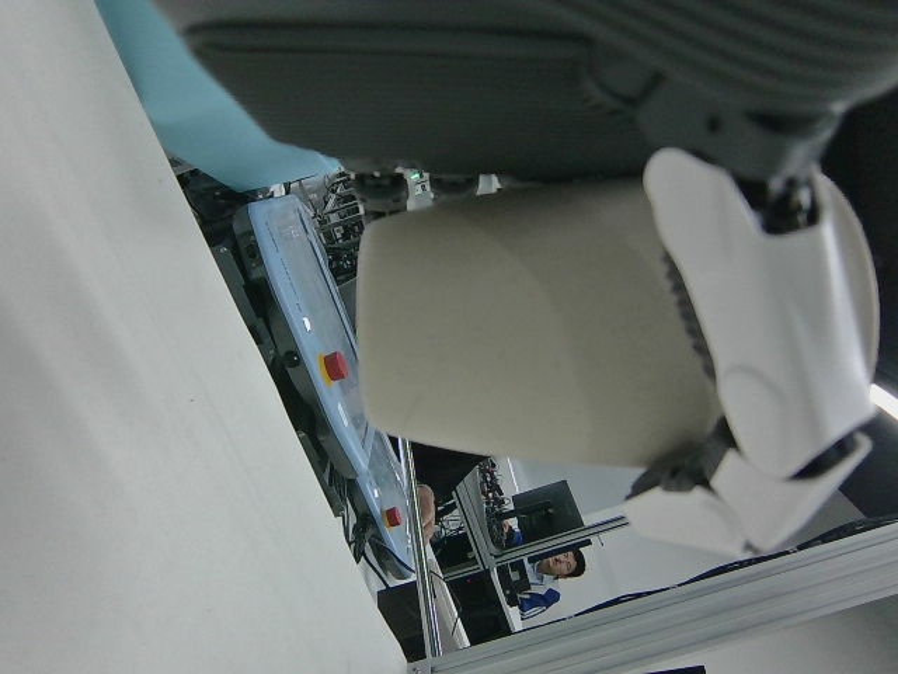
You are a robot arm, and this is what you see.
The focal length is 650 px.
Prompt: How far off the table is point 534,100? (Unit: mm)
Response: 199 mm

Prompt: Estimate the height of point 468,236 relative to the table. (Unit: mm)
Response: 186 mm

